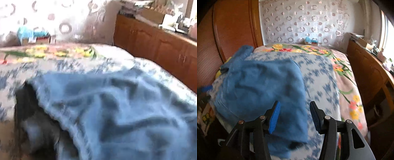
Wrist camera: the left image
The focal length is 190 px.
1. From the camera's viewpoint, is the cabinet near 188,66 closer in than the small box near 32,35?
yes
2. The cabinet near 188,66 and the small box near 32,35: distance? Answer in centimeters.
That's roughly 146.8 cm.
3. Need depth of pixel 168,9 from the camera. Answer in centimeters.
Roughly 186.3 cm from the viewpoint.
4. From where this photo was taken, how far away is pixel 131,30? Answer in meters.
The depth is 2.066 m.
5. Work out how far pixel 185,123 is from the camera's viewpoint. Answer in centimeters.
About 26.4 cm from the camera.
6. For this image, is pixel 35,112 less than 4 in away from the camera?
no
